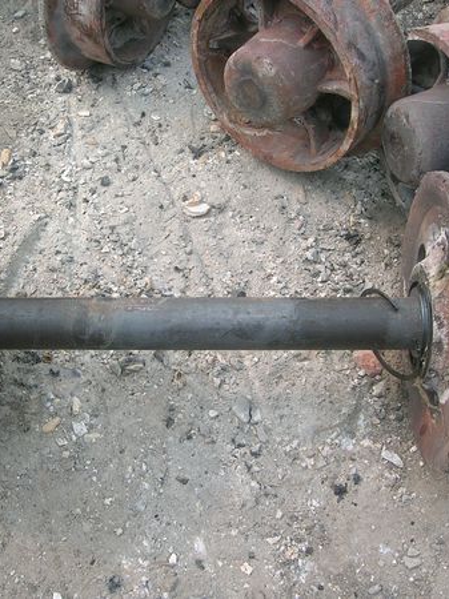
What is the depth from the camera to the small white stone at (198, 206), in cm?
127.8
